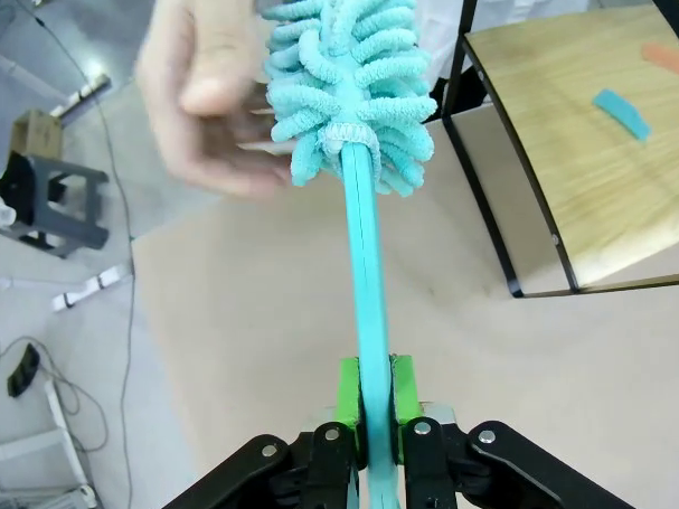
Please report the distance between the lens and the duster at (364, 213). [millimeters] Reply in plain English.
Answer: The camera sees the duster at (364, 213) at a depth of 133 millimeters.
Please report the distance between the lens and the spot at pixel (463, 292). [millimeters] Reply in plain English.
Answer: The camera sees the spot at pixel (463, 292) at a depth of 399 millimeters.
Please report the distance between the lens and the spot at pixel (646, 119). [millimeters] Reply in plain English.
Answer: The camera sees the spot at pixel (646, 119) at a depth of 235 millimeters.
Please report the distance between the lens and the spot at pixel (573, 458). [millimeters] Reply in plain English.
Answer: The camera sees the spot at pixel (573, 458) at a depth of 355 millimeters.
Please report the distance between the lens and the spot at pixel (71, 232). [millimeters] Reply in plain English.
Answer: The camera sees the spot at pixel (71, 232) at a depth of 1319 millimeters.
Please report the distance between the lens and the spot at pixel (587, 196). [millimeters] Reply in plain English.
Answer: The camera sees the spot at pixel (587, 196) at a depth of 237 millimeters.
